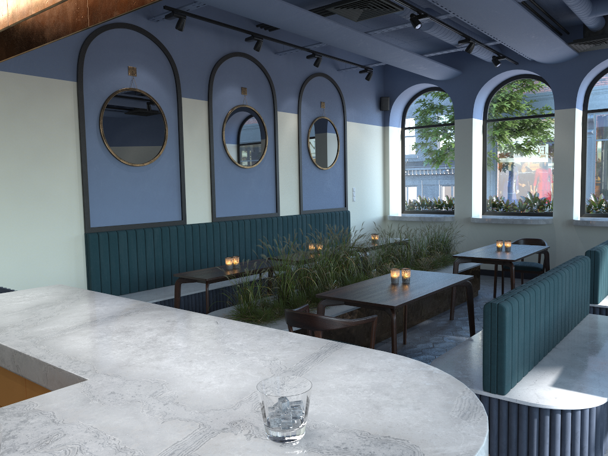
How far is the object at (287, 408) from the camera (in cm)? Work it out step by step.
Opposite edges: (284, 375), (284, 441)
True size ≈ 13.2 cm
Size in the image = 441 - 375 = 66 px
Focal length ≈ 530 px
Depth = focal length × true size / size in the image = 530 × 13.2 / 66 = 106.0 cm
